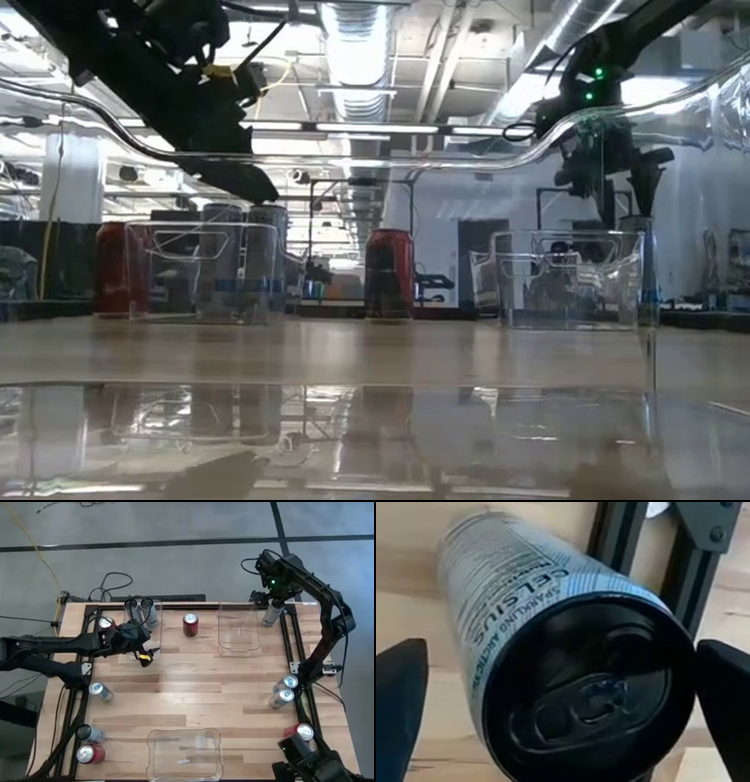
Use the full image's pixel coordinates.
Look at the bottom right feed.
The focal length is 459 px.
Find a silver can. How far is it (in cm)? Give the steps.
Pixel: (555, 657)
Endpoints: (462, 672), (676, 620)
Size in pixels = √((676 − 462)² + (672 − 620)²) = 220 px
True size ≈ 5.3 cm
Distance = focal length × true size ÷ size in pixels = 459 × 5.3 ÷ 220 = 11.1 cm
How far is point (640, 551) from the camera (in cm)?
26.9
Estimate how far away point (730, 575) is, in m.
0.29
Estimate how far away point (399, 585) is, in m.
0.24
